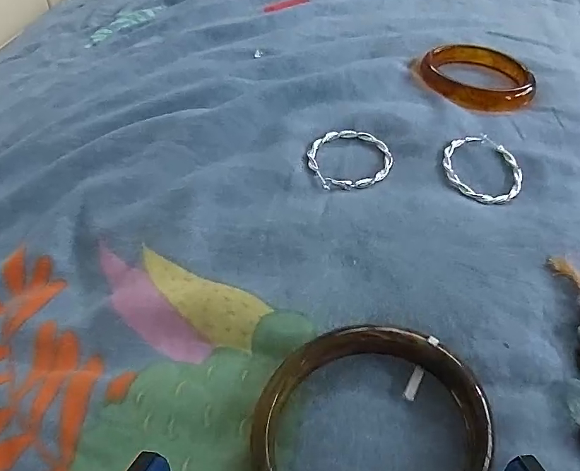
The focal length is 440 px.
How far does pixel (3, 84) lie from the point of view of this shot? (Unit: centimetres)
38.9 centimetres.
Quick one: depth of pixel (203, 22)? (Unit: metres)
0.366 metres.
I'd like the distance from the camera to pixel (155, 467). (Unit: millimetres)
96 millimetres.
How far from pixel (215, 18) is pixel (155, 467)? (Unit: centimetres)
38.4 centimetres.
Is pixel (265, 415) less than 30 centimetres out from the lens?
Yes.
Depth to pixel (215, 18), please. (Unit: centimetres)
37.1 centimetres.
